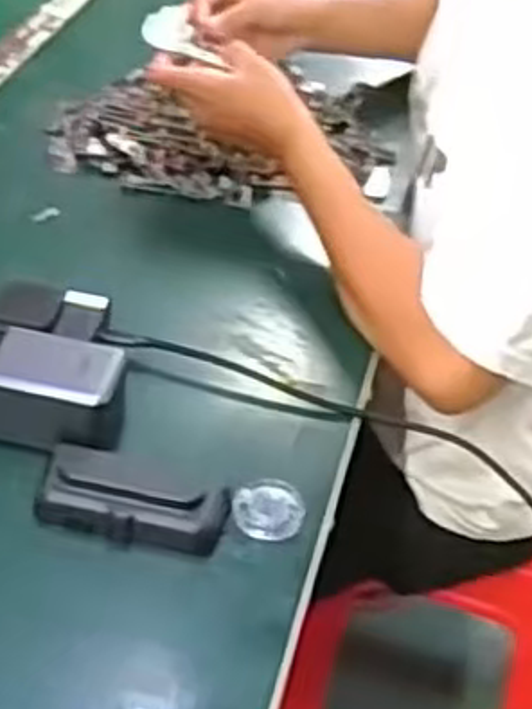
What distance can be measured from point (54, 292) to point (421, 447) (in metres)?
0.34

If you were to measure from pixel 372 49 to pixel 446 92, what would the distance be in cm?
18.1

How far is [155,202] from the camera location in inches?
35.33

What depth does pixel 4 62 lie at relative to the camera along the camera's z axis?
3.443 ft

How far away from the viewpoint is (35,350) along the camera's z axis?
26.73 inches

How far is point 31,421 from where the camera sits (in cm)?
66.9

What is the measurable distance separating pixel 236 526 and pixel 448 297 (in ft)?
0.69

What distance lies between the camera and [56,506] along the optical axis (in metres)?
0.62

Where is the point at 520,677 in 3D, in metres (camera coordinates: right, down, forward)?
(0.237, 0.300, 1.046)

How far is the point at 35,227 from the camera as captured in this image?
0.85 meters

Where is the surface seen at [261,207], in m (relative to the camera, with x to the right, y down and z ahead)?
(-0.004, -0.120, 0.918)

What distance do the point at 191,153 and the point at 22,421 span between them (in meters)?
0.34

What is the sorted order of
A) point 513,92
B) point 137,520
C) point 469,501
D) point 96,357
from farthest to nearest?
point 469,501 > point 513,92 > point 96,357 > point 137,520

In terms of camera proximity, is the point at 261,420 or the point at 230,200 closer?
the point at 261,420

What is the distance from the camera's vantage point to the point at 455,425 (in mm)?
887

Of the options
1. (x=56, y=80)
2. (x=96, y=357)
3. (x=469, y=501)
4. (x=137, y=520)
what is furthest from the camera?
(x=56, y=80)

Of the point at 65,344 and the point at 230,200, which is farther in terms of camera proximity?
the point at 230,200

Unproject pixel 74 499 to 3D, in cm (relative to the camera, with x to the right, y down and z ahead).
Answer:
(-10.6, 8.0, 62.7)

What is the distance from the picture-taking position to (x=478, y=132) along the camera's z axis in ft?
2.59

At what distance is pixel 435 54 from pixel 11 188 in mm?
351

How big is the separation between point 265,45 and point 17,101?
0.23 m

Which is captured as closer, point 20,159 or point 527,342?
point 527,342

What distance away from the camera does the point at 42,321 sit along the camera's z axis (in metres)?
0.70
